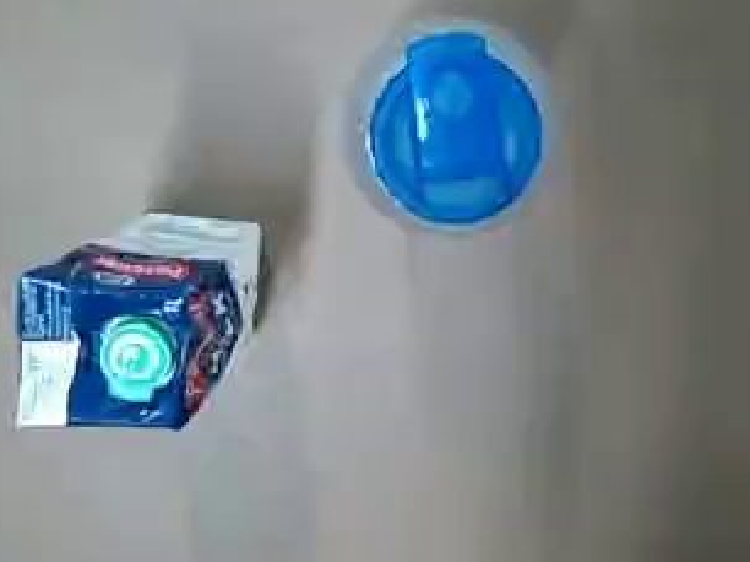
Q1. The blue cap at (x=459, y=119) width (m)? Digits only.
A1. 0.061

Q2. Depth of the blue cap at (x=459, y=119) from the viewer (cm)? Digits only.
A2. 33.2

